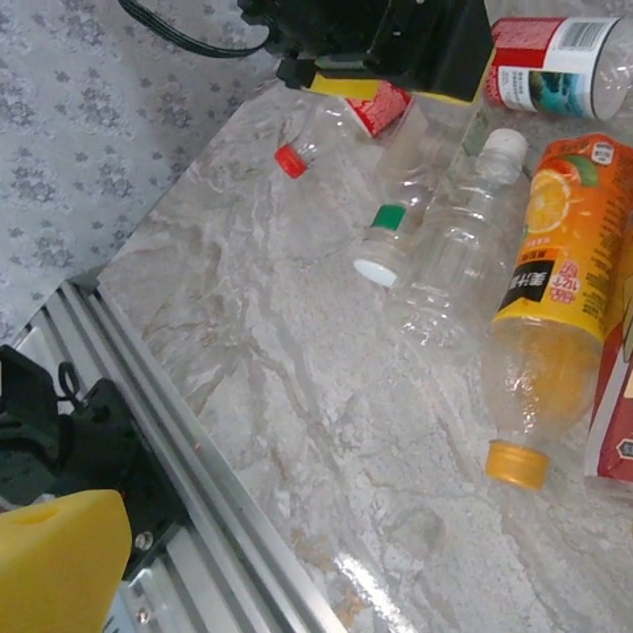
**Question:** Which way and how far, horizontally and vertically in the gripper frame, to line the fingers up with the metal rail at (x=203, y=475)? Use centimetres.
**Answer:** Go 13.7 centimetres to the left and 21.6 centimetres down.

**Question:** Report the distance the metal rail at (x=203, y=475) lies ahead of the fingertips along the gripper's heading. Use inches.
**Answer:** Approx. 9.7 inches.

